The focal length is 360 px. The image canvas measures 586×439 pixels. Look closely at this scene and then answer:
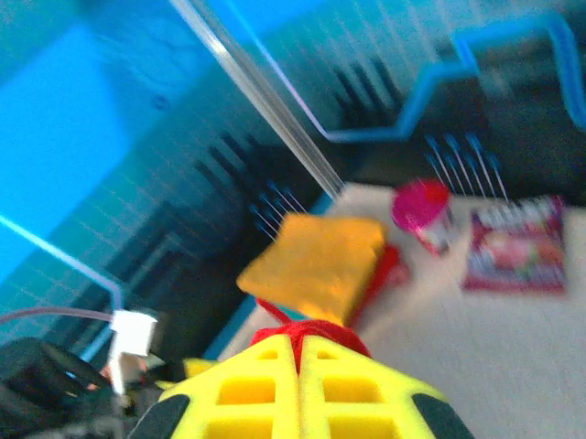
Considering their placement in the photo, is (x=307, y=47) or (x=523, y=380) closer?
(x=523, y=380)

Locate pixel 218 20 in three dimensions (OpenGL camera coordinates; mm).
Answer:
(-148, 395, -692)

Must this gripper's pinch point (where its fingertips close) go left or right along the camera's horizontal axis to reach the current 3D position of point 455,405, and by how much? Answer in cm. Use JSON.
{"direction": "right", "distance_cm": 20.0}

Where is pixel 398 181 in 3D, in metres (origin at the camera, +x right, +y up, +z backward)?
(0.219, 0.088, -0.753)

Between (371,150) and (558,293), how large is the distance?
0.408m

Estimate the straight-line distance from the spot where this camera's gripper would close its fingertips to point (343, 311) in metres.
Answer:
0.447

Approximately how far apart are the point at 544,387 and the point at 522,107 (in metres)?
0.335

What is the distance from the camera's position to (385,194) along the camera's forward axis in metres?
0.787

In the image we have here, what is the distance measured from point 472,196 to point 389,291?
9.02 inches

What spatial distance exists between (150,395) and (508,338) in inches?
16.72

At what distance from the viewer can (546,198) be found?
53.5 centimetres

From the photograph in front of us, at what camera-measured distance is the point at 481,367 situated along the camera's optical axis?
17.82 inches

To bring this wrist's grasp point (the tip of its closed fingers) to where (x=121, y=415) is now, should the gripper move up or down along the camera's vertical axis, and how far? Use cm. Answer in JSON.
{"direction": "down", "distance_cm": 13.4}

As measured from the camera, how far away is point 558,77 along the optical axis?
15.41 inches

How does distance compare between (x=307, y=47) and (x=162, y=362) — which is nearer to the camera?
(x=162, y=362)

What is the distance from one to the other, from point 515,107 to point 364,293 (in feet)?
1.072

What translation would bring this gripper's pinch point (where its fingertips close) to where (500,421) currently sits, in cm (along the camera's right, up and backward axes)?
(23.4, -19.2, -31.3)

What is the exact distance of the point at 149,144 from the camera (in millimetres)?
684

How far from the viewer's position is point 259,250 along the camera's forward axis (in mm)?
858

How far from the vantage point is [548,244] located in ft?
1.538

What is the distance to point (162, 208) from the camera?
2.344 ft

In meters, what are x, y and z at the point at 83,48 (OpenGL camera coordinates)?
(-0.357, 0.296, -0.601)

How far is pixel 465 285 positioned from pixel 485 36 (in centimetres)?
33.0

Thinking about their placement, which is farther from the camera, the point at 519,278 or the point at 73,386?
the point at 519,278

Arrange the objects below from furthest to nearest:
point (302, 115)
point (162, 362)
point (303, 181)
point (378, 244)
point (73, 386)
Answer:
point (303, 181) > point (302, 115) > point (378, 244) > point (162, 362) > point (73, 386)

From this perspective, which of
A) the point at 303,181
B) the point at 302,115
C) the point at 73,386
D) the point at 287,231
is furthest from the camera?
the point at 303,181

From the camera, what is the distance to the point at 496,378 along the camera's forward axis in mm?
435
